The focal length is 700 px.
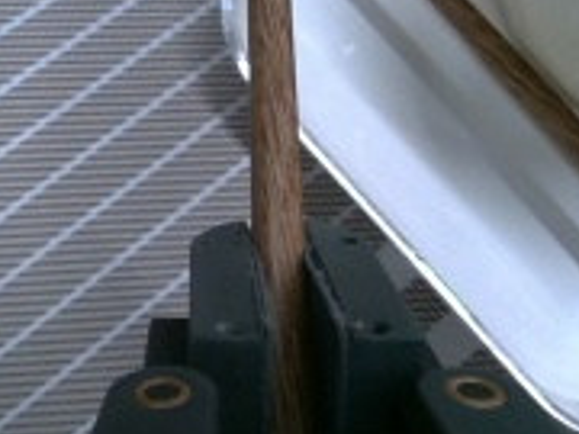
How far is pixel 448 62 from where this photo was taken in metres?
0.190

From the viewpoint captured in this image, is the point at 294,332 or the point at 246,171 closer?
the point at 294,332

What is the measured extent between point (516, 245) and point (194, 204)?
0.082 meters

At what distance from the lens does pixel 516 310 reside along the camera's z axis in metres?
0.179

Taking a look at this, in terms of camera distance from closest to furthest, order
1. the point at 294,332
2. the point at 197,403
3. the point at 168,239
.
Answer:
the point at 197,403 < the point at 294,332 < the point at 168,239

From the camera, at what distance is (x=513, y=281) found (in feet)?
0.594

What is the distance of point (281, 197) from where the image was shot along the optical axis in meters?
0.105

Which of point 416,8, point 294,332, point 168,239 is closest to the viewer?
point 294,332

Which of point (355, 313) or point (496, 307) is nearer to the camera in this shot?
point (355, 313)

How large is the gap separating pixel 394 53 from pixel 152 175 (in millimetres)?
71

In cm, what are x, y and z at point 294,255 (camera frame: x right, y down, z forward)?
(0.0, 0.5, 9.8)

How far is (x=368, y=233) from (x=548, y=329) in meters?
0.050

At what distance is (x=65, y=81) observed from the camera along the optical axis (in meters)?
0.170

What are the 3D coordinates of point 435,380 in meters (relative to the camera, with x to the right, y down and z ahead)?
(0.015, 0.017, 0.074)

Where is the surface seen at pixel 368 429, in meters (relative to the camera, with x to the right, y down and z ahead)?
(0.008, 0.023, 0.078)

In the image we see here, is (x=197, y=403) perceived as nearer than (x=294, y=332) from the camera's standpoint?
Yes

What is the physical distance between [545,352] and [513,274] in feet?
0.066

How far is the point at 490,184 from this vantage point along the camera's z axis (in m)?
0.185

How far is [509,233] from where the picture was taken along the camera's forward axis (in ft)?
0.602

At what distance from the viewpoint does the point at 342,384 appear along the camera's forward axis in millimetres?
77

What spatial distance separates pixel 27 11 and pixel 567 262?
15.1 centimetres

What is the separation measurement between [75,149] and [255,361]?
0.108 meters

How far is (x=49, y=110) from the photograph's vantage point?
168 millimetres
